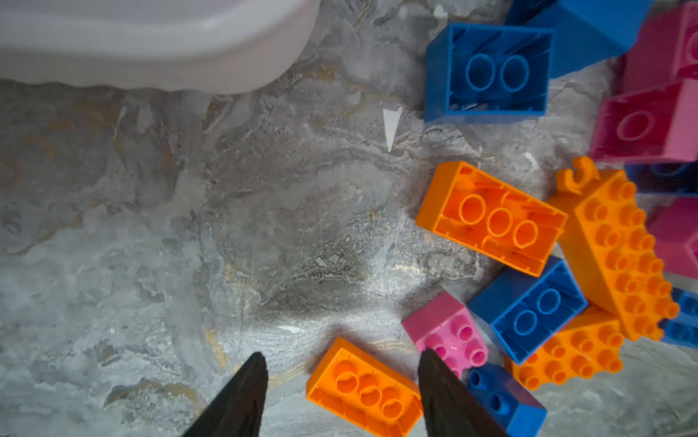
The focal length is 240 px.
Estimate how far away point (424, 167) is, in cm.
12.7
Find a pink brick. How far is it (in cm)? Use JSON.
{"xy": [442, 328], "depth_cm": 12.5}
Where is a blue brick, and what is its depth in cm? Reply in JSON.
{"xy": [524, 307], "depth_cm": 13.1}
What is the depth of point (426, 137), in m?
0.125
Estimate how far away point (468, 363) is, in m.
0.130
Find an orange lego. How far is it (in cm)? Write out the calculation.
Position in the image: (476, 210)
Opposite edges: (429, 188), (554, 245)
Size in pixels = sqrt((554 - 429)**2 + (245 - 188)**2) = 137 px
True size ~ 6.7 cm
Depth = focal length * true size / size in pixels = 240 * 6.7 / 137 = 11.7 cm
